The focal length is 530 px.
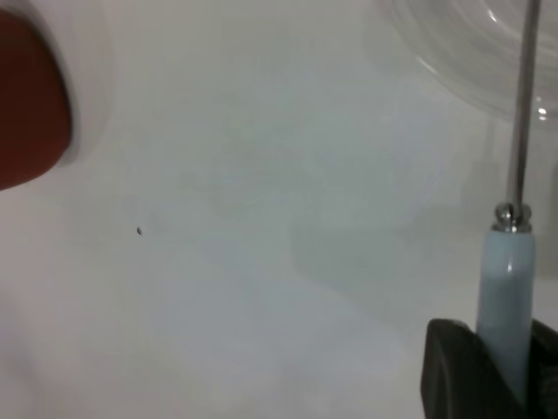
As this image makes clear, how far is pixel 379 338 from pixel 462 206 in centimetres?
6.3

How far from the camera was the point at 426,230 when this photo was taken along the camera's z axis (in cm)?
15.8

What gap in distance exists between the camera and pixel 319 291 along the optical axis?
200 millimetres

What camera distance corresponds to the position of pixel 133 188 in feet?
0.864

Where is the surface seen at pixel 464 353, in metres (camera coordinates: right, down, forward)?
(0.038, 0.027, 0.106)

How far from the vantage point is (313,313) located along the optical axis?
0.681 ft

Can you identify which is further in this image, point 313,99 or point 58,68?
point 58,68

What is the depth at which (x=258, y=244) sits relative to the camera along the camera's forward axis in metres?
0.214

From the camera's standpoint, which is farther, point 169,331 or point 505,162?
point 169,331

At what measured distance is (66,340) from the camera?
1.397 feet

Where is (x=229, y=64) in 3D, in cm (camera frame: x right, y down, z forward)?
(-1.6, -5.3, 18.7)

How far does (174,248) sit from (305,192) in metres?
0.098

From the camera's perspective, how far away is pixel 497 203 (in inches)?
5.51

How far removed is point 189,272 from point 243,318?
1.47 inches

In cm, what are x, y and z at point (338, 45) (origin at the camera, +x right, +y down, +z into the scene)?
(1.9, -4.9, 15.4)

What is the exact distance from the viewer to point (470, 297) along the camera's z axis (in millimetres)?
156

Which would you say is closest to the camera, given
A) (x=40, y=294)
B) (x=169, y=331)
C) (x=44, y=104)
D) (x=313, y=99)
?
(x=313, y=99)

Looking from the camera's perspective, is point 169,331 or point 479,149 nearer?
point 479,149

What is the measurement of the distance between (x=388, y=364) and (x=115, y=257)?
0.588 ft

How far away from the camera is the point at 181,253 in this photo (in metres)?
0.257

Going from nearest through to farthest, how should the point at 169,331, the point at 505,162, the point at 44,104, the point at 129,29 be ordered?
the point at 505,162
the point at 129,29
the point at 44,104
the point at 169,331

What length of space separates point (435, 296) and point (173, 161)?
0.410 feet

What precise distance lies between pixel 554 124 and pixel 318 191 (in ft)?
0.253
